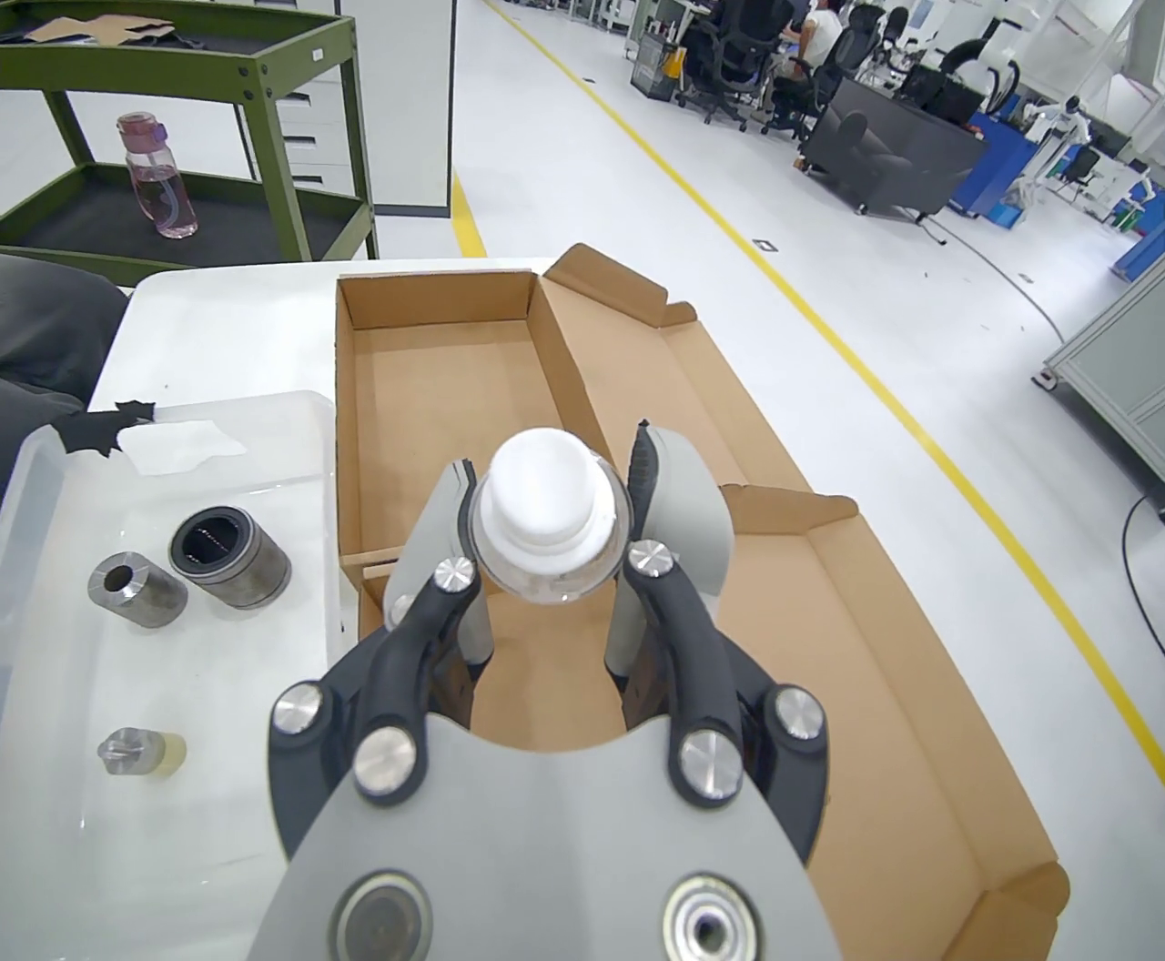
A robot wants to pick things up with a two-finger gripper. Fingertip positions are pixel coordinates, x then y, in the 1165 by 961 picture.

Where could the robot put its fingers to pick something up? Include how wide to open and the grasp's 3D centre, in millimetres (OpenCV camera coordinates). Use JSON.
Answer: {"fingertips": [[183, 599], [277, 521]], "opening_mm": 74, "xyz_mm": [-237, 67, 296]}

